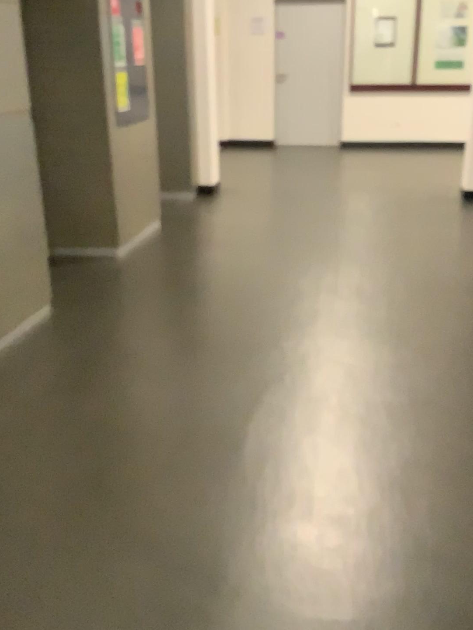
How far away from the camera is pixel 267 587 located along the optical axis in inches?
76.1

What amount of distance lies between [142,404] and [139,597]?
1130 mm

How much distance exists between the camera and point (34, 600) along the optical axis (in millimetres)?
1905

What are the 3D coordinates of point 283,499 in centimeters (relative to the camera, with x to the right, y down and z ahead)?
(15, 61, 232)

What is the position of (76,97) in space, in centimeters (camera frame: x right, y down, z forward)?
(-106, -145, 472)

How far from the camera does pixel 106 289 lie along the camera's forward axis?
4.36 metres

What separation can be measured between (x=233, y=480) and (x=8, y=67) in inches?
85.0

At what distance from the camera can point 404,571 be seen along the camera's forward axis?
1.98m

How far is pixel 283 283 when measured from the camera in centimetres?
440

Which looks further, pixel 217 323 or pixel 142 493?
pixel 217 323

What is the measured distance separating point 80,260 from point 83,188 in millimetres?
492

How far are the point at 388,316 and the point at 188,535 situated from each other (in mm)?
2056

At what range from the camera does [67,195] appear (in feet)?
16.0

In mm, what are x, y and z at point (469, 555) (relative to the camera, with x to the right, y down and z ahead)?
(682, 703, 2040)

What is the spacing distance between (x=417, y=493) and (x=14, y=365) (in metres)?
1.95

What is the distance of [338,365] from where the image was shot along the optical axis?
3275 millimetres

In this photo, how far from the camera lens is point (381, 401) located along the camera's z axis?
2.93m

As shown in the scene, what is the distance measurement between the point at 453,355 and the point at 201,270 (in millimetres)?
1922

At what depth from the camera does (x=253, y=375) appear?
3.21m
